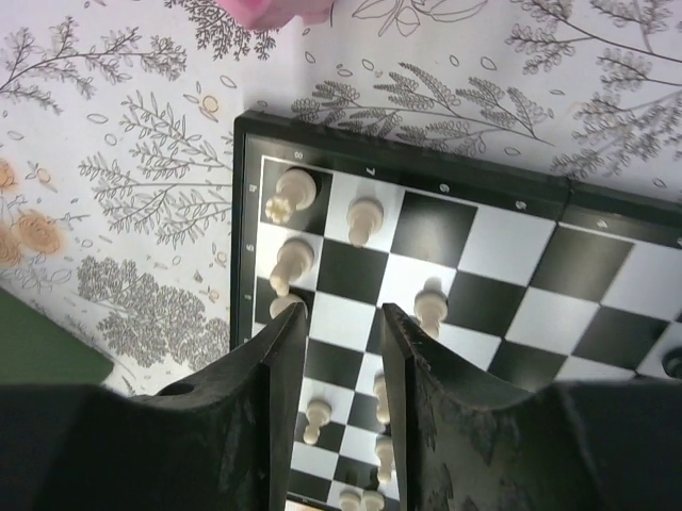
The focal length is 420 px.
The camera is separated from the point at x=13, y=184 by 241 millimeters.
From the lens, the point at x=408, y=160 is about 172 millimeters away.
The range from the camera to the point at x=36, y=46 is 196 millimeters.
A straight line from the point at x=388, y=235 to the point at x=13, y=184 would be 222 millimeters long.
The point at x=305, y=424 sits 267 millimeters from the camera.
